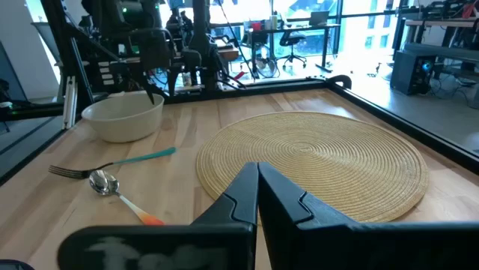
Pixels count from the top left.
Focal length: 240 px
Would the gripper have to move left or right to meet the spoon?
Left.

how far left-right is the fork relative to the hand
Left: 30.0 cm.

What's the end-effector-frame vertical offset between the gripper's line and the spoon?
Down: 14.0 cm.

